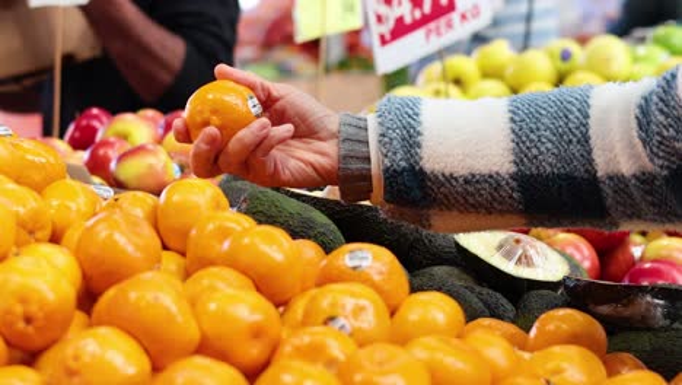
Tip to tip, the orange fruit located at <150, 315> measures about 2.5 inches.
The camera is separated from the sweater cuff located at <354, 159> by 43.4 inches.
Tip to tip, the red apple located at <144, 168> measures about 2.8 inches.
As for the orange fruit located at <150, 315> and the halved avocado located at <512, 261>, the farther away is the halved avocado.
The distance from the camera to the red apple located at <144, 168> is 62.0 inches.
